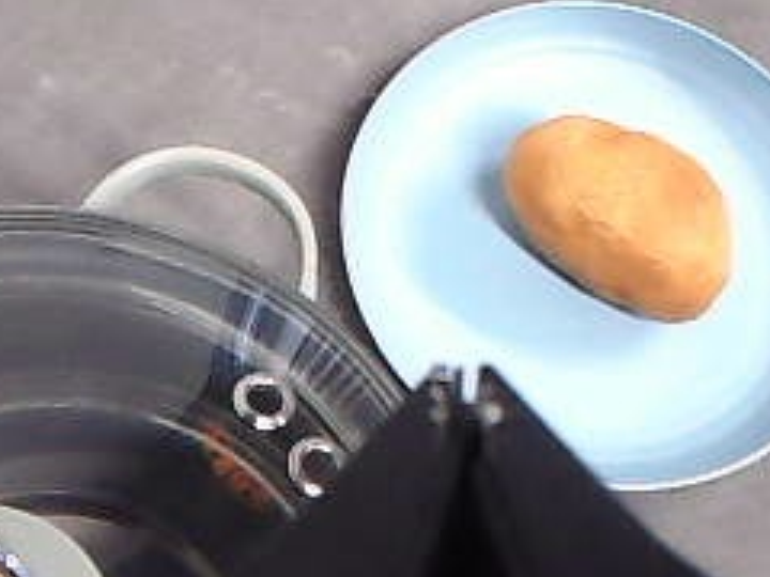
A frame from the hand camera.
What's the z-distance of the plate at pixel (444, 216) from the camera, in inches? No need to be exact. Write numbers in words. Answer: twenty-two inches
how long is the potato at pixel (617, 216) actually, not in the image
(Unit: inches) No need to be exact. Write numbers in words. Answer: four inches
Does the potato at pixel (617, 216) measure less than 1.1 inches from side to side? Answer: no
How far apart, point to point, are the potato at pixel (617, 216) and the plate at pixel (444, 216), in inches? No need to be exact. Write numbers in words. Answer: three inches
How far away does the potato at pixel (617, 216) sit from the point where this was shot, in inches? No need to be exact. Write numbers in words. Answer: twenty inches
